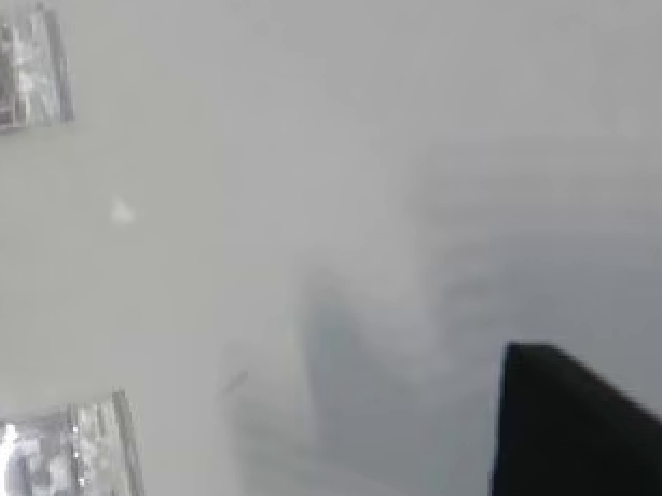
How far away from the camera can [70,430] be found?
309 mm

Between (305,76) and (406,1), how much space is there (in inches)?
1.55

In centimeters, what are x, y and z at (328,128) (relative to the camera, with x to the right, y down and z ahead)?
(-0.1, -3.7, 32.4)

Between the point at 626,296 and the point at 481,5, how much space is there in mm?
97

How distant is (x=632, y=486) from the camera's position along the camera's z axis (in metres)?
0.092

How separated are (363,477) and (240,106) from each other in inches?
4.60

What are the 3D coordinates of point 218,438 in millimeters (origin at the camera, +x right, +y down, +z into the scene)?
(-33, 56, 311)

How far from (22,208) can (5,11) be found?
64 millimetres

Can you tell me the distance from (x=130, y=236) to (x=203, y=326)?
0.036 meters

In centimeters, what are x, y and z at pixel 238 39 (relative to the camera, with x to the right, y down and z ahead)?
(-2.9, -6.5, 32.6)

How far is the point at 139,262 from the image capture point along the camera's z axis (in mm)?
316

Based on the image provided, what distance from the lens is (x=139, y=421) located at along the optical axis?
310mm

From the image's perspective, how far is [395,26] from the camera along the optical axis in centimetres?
32.8

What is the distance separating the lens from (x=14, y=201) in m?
0.317

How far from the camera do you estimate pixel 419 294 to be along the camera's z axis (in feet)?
1.045

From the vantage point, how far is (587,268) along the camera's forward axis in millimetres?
321

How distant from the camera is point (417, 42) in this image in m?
0.328

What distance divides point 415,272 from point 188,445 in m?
0.084
